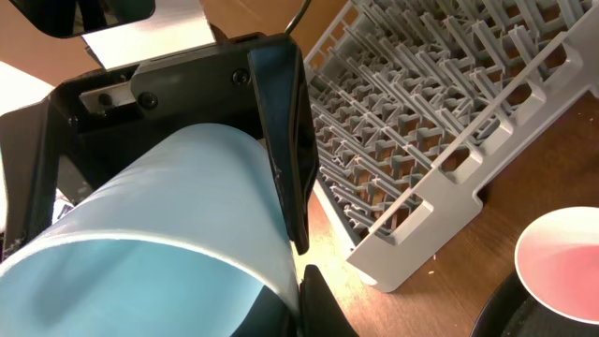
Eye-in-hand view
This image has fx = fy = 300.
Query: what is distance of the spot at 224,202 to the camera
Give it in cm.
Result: Approximately 8.2 centimetres.
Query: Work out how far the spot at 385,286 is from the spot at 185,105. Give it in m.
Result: Approximately 0.347 metres.
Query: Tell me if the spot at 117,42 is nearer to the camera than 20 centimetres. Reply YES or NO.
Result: YES.
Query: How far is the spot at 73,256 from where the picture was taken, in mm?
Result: Approximately 88 millimetres.
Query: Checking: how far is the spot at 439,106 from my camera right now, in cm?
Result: Approximately 44.4 centimetres.
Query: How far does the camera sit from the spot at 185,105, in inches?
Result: Approximately 5.3 inches.
